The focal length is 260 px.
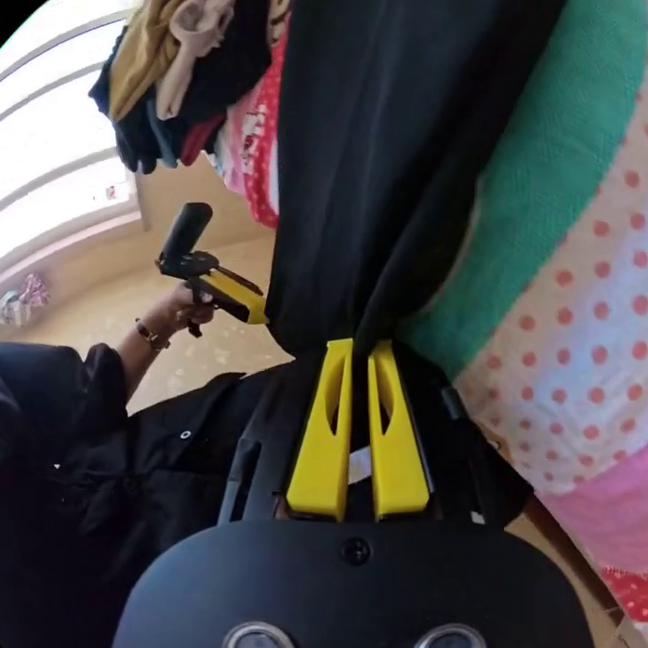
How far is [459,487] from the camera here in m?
0.054

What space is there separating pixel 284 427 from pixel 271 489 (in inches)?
0.81

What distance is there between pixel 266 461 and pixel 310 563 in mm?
33

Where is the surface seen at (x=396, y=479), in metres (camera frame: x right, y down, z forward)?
(0.018, 0.041, 0.059)

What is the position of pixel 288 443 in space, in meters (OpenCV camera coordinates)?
(-0.011, 0.035, 0.072)

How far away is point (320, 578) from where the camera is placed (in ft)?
0.115

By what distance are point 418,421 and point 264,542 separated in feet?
0.183

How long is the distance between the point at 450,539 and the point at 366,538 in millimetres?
18

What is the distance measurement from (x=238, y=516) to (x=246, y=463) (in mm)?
16

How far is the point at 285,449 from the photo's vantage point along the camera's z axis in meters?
0.070

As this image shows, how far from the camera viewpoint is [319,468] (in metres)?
0.064

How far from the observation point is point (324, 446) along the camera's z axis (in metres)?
0.070

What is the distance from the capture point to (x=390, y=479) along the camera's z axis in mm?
59

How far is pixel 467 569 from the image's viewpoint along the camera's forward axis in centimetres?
3.2

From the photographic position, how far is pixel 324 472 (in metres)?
0.063

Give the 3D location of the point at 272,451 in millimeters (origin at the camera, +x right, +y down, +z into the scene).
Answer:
(-16, 37, 70)

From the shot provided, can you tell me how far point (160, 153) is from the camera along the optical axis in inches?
17.46
